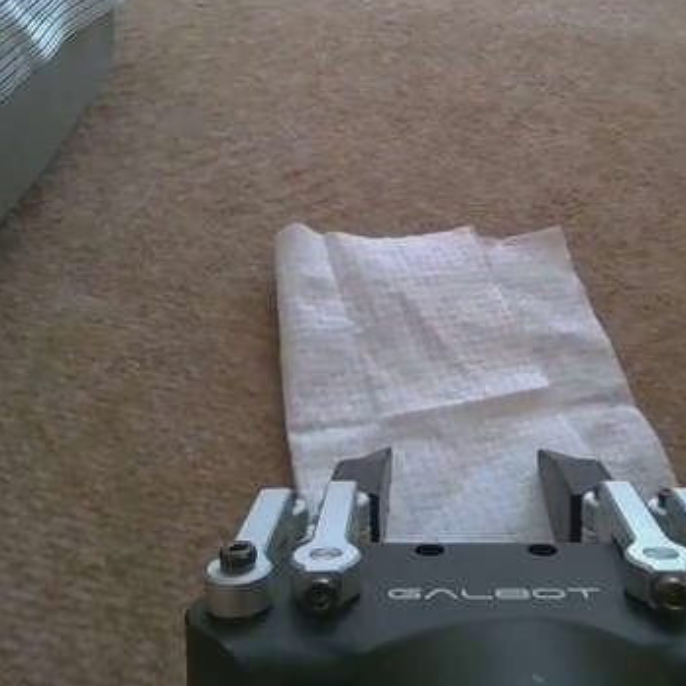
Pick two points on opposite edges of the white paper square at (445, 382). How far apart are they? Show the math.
Actual size ≈ 11.7 cm
Edges: (282, 382), (626, 382)
Apparent size = 626 - 282 = 344 px
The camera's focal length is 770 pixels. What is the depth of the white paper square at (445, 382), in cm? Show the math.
Depth = focal length · actual size / apparent size = 770 · 11.7 / 344 = 26.2 cm
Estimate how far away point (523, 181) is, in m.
0.354
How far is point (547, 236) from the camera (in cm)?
32.2
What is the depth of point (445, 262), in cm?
30.3
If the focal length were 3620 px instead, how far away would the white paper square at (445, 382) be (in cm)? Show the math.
Depth = focal length · actual size / apparent size = 3620 · 11.7 / 344 = 123.1 cm
